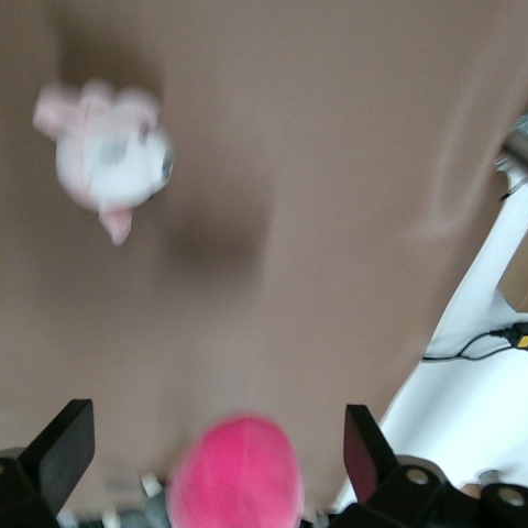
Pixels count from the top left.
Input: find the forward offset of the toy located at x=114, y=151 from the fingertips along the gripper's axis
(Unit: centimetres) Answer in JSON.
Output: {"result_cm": 25.4}
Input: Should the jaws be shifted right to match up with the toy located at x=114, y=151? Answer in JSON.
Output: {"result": false}
